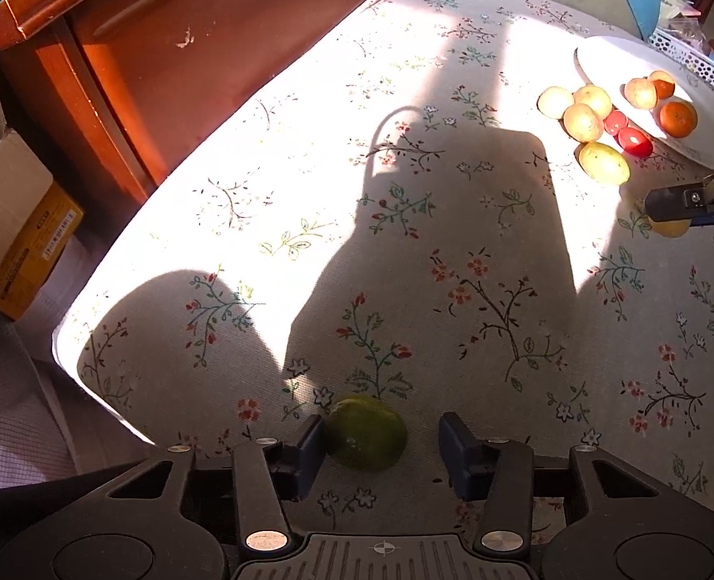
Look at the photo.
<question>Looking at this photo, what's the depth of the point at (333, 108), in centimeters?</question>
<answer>About 27.1 cm from the camera.</answer>
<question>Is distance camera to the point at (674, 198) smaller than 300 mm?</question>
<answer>Yes.</answer>
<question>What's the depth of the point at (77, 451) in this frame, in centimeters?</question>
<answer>The camera is 29.2 cm from the point at (77, 451).</answer>
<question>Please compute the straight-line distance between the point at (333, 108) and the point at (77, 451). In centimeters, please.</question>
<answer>approx 37.5 cm</answer>
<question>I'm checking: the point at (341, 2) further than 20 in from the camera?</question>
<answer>No.</answer>
